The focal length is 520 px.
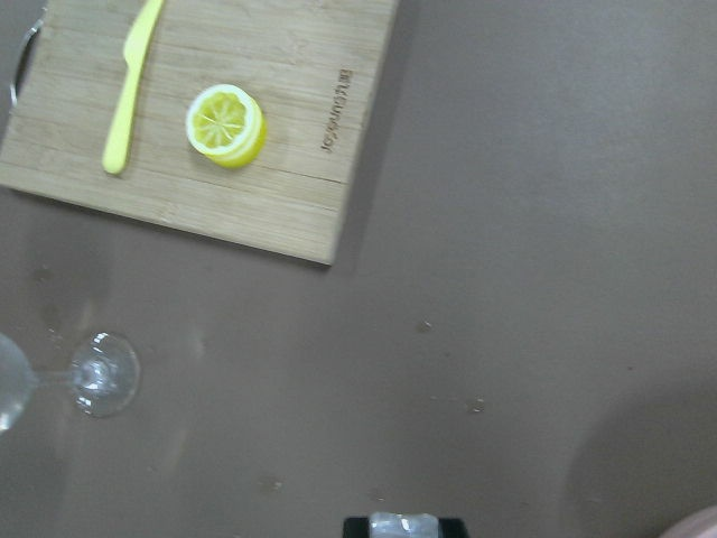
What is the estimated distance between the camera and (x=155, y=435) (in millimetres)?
424

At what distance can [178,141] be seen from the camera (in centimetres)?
43.9

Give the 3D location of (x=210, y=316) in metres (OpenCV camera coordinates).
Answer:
(-0.124, 0.041, 0.429)

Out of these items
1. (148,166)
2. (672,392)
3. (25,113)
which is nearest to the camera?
(672,392)

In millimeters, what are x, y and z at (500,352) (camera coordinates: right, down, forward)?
(103, 63, 381)

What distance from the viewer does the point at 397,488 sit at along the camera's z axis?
382mm

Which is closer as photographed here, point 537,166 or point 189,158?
point 537,166

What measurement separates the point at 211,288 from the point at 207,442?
0.12 m

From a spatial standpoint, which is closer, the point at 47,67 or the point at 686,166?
the point at 686,166

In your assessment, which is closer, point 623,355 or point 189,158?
point 623,355

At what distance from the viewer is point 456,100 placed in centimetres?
41.4

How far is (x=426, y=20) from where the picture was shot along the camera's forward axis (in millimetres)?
428

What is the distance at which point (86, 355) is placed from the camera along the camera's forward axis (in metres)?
0.45

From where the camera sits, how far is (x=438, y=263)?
39.9 centimetres

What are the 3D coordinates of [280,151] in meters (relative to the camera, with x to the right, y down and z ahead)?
(-0.064, -0.094, 0.420)

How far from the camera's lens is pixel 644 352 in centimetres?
36.2

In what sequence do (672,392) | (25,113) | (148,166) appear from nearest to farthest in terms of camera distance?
(672,392), (148,166), (25,113)

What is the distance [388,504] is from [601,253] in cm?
24.1

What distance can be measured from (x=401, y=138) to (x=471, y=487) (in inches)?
10.62

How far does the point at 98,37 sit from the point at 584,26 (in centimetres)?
41.9

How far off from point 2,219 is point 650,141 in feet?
1.84

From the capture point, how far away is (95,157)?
45.3cm

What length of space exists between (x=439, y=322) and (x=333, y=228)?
0.358 feet
